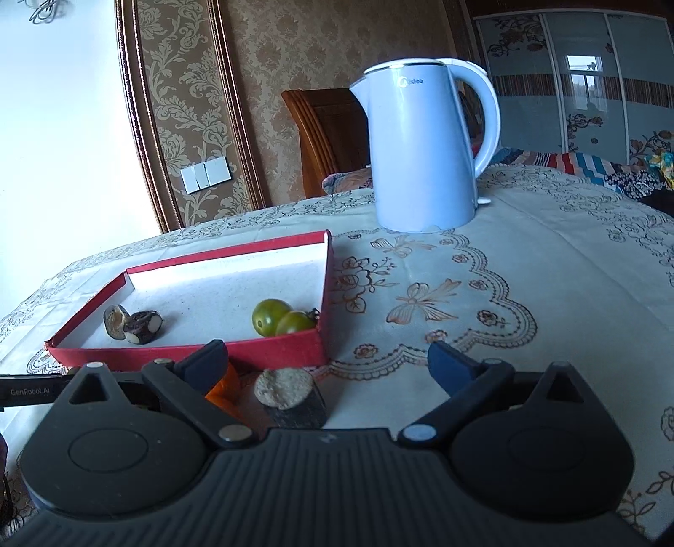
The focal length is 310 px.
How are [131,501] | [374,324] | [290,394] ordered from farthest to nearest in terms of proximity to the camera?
[374,324] > [290,394] > [131,501]

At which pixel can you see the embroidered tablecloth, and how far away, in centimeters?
(506, 295), 24.1 centimeters

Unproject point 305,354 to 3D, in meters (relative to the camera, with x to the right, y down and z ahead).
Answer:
(-0.015, 0.061, 0.210)

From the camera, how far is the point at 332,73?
4.437 feet

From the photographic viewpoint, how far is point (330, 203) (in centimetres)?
63.0

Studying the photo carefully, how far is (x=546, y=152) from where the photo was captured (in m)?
2.656

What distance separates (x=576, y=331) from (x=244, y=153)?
1.147 meters

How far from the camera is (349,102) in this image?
135.0 centimetres

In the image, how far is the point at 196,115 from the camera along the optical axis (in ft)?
3.101

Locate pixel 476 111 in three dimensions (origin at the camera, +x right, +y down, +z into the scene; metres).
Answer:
(1.344, -1.399, 2.362)

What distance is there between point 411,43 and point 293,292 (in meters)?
2.195

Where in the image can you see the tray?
(190, 349)

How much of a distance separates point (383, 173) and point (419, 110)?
0.102 m

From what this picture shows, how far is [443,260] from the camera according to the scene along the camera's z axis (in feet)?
1.041

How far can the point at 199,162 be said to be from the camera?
99.3 cm

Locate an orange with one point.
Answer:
(223,389)

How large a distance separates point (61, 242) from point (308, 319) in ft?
3.562

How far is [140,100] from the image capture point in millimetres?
789

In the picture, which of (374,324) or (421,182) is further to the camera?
(421,182)

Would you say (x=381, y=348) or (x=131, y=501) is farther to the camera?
(x=381, y=348)
